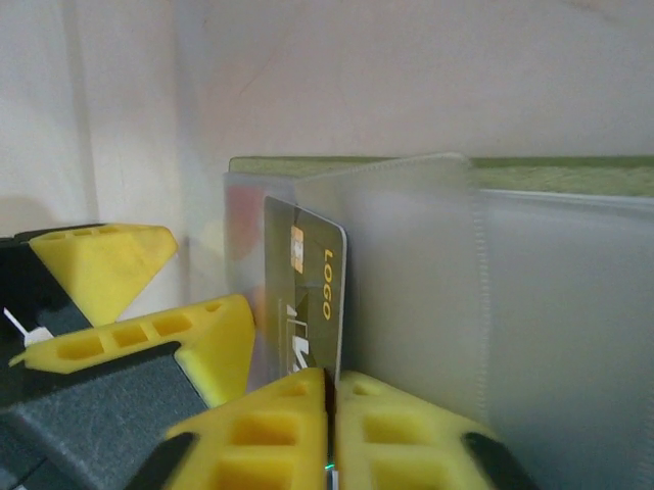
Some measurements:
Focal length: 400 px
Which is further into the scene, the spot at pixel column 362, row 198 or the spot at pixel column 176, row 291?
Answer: spot at pixel column 176, row 291
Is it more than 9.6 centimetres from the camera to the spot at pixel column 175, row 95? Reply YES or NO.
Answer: YES.
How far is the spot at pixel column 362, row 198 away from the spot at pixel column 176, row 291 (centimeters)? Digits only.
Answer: 19.3
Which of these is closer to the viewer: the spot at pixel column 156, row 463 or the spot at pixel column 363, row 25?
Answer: spot at pixel column 156, row 463
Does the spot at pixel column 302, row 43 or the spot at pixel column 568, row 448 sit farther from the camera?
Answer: spot at pixel column 302, row 43
